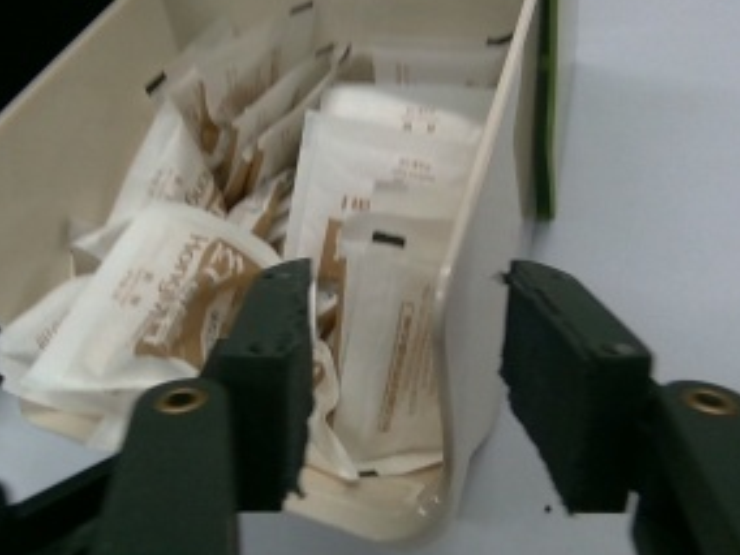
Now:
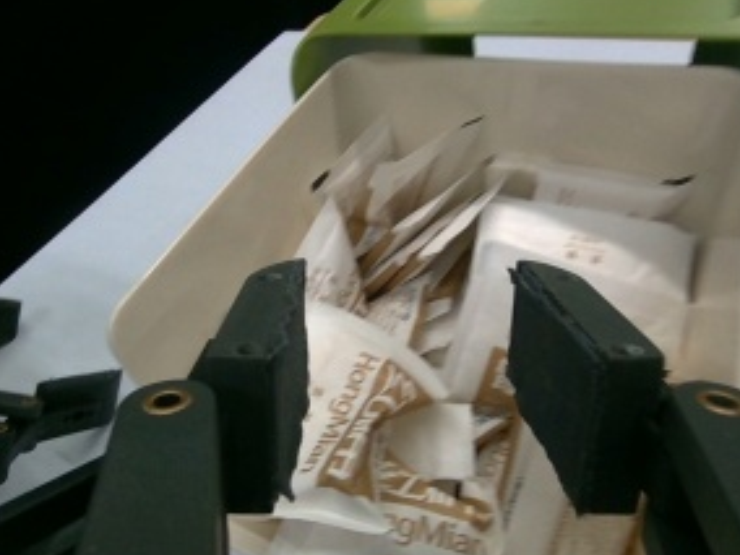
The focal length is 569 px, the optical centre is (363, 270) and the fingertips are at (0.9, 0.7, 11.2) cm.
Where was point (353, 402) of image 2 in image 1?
[180, 280]
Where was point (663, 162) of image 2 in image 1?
[484, 22]
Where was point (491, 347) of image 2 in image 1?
[327, 220]
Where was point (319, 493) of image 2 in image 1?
[139, 363]
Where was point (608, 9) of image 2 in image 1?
out of view
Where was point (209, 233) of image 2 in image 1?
[22, 132]
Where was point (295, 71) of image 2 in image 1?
out of view
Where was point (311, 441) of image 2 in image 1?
[138, 321]
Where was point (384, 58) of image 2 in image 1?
out of view
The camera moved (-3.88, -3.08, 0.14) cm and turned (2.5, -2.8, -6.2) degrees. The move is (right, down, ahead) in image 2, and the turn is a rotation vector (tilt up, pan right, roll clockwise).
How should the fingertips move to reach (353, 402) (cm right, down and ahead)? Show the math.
Same point in image 1: (180, 280)
Lens distortion: small
Corrected for the turn = (180, 280) rotated by (-2.5, 2.8, 6.2) degrees = (209, 286)
Parallax in x = 209 − 353 = -144 px
Pixels from centre = 209 − 363 = -154 px
Depth = (focal length × move right − pixels from centre × move ahead) ÷ parallax = (569 × (-3.88) − (-154) × 0.14) ÷ (-144) = (-2207.72 − (-21.56)) ÷ (-144) = -2186.16 ÷ (-144) = 15.2 cm
Right of the camera = (x − centre x) × depth ÷ focal length = (353 − 363) × 15.2 ÷ 569 = -0.3 cm
Down from the camera = (y − centre y) × depth ÷ focal length = (402 − 270) × 15.2 ÷ 569 = 3.5 cm
From the fingertips = (right, down, depth) − fingertips = (-0.3, 3.5, 15.2) − (0.9, 0.7, 11.2) = (-1.2, 2.8, 4.0) cm
If I closed now, would that point be between the fingertips? no
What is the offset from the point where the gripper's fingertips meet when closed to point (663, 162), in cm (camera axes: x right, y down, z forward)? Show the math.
Same point in image 1: (484, 22)
Lens distortion: small
Corrected for the turn = (484, 22) rotated by (-2.5, 2.8, 6.2) degrees = (536, 64)
Parallax in x = 536 − 663 = -127 px
Pixels from centre = 536 − 363 = 173 px
Depth = (focal length × move right − pixels from centre × move ahead) ÷ parallax = (569 × (-3.88) − 173 × 0.14) ÷ (-127) = (-2207.72 − 24.22) ÷ (-127) = -2231.94 ÷ (-127) = 17.6 cm
Right of the camera = (x − centre x) × depth ÷ focal length = (663 − 363) × 17.6 ÷ 569 = 9.3 cm
Down from the camera = (y − centre y) × depth ÷ focal length = (162 − 270) × 17.6 ÷ 569 = -3.3 cm
From the fingertips = (right, down, depth) − fingertips = (9.3, -3.3, 17.6) − (0.9, 0.7, 11.2) = (8.4, -4.0, 6.4) cm
If I closed now, would that point be between the fingertips? no
